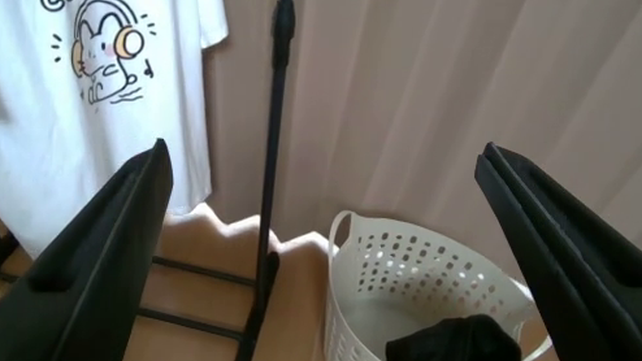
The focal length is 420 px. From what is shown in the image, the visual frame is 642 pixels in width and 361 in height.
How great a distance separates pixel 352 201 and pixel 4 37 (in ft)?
2.86

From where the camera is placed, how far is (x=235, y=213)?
130.7 centimetres

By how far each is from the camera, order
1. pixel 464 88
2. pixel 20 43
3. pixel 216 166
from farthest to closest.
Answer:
pixel 216 166
pixel 464 88
pixel 20 43

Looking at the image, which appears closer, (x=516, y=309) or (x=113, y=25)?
(x=113, y=25)

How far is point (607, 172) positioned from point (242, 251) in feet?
3.22

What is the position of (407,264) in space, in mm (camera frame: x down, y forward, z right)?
(219, 1105, 225)

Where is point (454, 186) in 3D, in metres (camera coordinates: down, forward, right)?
(0.015, 1.087, 0.339)

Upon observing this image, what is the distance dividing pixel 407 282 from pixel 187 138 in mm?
695

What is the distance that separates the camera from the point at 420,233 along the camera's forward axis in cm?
103.8

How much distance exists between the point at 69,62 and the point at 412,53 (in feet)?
2.05

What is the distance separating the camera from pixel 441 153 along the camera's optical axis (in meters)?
1.02

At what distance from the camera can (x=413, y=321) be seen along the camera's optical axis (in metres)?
1.18

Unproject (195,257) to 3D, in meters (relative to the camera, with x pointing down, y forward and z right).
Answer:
(0.235, 1.247, -0.378)

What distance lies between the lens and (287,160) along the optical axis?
108.7cm

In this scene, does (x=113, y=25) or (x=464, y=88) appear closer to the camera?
(x=113, y=25)

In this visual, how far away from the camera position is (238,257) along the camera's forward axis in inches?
50.15

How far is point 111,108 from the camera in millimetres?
711

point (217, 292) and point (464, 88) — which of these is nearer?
point (464, 88)

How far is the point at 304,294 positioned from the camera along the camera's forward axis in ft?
4.01

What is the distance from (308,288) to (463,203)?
0.50m

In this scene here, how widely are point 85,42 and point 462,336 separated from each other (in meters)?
0.80

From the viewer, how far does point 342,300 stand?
1.11 metres

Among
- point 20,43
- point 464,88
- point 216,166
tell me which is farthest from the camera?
point 216,166
